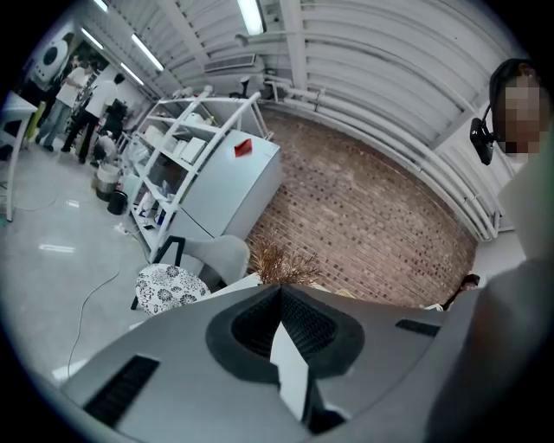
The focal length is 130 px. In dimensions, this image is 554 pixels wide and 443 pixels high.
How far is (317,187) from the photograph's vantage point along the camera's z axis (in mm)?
1445

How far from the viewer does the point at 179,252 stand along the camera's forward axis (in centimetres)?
71.5

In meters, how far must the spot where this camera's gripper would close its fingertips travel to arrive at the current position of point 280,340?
0.351

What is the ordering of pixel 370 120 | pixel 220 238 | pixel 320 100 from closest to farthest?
1. pixel 220 238
2. pixel 370 120
3. pixel 320 100

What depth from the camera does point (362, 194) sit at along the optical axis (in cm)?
134.4

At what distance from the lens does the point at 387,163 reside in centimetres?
133.8

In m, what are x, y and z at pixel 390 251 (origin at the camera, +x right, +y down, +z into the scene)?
(1.257, 0.361, 1.190)

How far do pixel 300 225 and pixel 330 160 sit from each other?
0.884 m

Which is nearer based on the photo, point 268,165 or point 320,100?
point 268,165

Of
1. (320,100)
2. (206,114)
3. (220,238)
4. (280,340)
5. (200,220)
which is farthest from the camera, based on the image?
(206,114)

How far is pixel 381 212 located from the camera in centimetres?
127.5

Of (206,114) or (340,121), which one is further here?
(206,114)

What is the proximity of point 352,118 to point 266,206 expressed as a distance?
1479 mm

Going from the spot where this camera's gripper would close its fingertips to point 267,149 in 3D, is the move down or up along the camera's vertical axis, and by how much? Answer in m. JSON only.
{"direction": "up", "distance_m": 0.592}

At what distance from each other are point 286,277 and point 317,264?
1.102 metres

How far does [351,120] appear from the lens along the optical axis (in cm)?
121.7

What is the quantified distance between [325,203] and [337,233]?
349 millimetres

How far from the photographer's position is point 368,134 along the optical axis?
125.1 cm

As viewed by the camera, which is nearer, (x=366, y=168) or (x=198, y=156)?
(x=198, y=156)

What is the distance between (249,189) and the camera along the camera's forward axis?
920mm

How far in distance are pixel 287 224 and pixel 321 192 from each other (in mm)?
529

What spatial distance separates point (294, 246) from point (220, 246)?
79.8 cm

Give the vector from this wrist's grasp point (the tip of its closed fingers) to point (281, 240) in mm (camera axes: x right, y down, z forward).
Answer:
(20, 183, 1307)

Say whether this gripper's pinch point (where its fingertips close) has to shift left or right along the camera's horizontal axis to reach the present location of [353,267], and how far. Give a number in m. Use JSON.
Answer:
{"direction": "right", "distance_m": 0.787}

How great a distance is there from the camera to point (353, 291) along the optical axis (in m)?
1.199

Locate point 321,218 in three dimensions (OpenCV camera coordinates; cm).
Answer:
(46.1, -1.1, 138.3)

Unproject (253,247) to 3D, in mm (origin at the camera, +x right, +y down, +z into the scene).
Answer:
(-296, 315, 1454)
